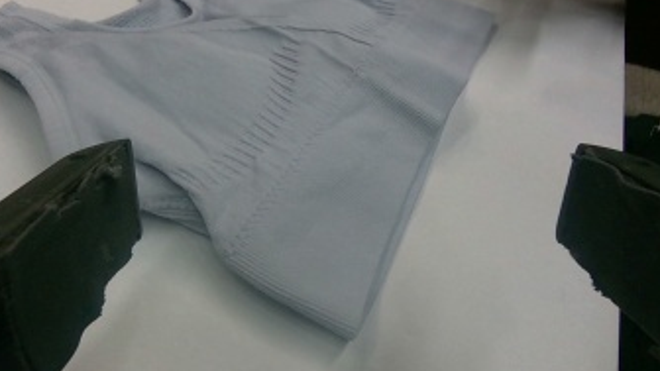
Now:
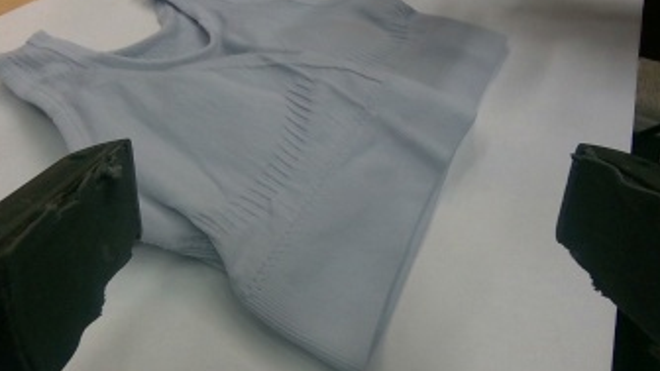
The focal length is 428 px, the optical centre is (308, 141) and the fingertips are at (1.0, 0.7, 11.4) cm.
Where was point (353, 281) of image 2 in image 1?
[345, 241]
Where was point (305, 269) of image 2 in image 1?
[293, 227]
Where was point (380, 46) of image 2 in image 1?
[366, 20]
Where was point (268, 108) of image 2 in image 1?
[252, 69]
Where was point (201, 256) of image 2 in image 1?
[180, 217]
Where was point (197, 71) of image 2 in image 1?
[177, 33]
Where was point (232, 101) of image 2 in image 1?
[214, 61]
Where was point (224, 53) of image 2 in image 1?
[206, 20]
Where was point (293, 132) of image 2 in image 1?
[279, 93]
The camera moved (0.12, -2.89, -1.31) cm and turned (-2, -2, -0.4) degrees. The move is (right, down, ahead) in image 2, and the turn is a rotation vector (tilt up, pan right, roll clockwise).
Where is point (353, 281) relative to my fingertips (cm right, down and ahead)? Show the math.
Match in image 1: (345, 241)
Lens distortion: small
Corrected for the turn = (345, 241) rotated by (2, 2, 0.4) degrees = (359, 226)
Shift in y = 226 - 281 = -55 px
Pixels from centre = 226 - 141 = 85 px
Depth = (focal length * move down - pixels from centre * move ahead) / shift = (428 * (-2.89) - 85 * (-1.31)) / (-55) = (-1236.92 - (-111.35)) / (-55) = -1125.57 / (-55) = 20.5 cm
Right of the camera = (x - centre x) * depth / focal length = (353 - 308) * 20.5 / 428 = 2.2 cm
Down from the camera = (y - centre y) * depth / focal length = (281 - 141) * 20.5 / 428 = 6.7 cm
From the fingertips = (right, down, depth) - fingertips = (2.2, 6.7, 20.5) - (1.0, 0.7, 11.4) = (1.2, 6.0, 9.1) cm
Would the fingertips close on that exact spot? no
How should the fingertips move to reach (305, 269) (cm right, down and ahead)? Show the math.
Match in image 1: (293, 227)
Lens distortion: small
Corrected for the turn = (293, 227) rotated by (2, 2, 0.4) degrees = (307, 211)
Shift in y = 211 - 269 = -58 px
Pixels from centre = 211 - 141 = 70 px
Depth = (focal length * move down - pixels from centre * move ahead) / shift = (428 * (-2.89) - 70 * (-1.31)) / (-58) = (-1236.92 - (-91.7)) / (-58) = -1145.22 / (-58) = 19.7 cm
Right of the camera = (x - centre x) * depth / focal length = (305 - 308) * 19.7 / 428 = -0.1 cm
Down from the camera = (y - centre y) * depth / focal length = (269 - 141) * 19.7 / 428 = 5.9 cm
From the fingertips = (right, down, depth) - fingertips = (-0.1, 5.9, 19.7) - (1.0, 0.7, 11.4) = (-1.1, 5.2, 8.3) cm
Would the fingertips close on that exact spot? no
